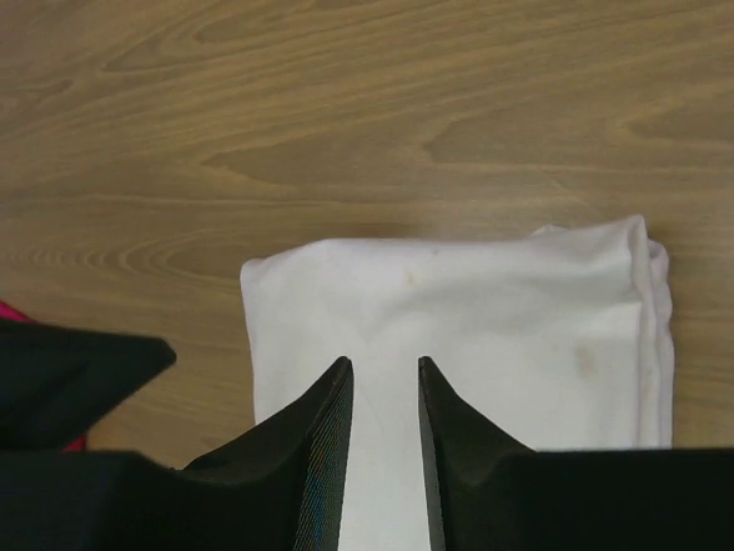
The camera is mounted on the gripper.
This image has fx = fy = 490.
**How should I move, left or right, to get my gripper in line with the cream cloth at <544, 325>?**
Right

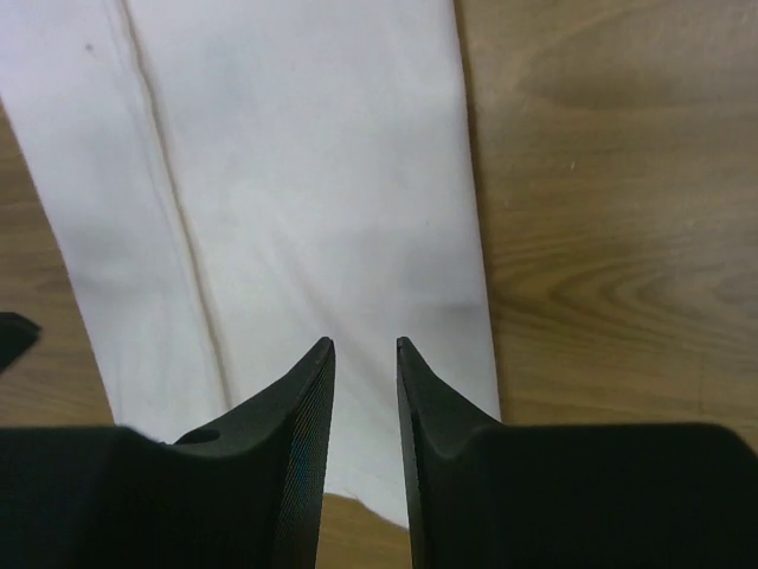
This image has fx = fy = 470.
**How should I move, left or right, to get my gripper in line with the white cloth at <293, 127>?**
Left

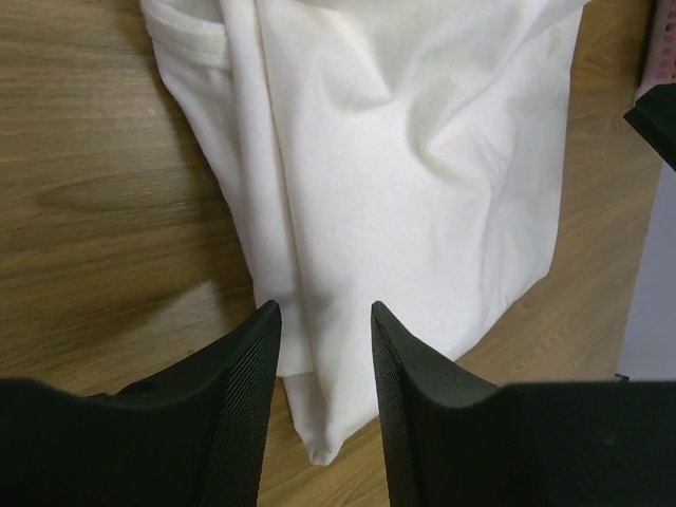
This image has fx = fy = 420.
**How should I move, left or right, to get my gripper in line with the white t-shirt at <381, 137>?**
Right

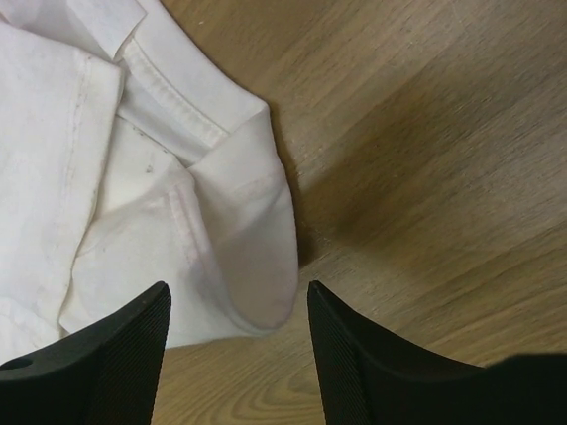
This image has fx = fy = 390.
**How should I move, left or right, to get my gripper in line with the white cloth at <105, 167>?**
Left

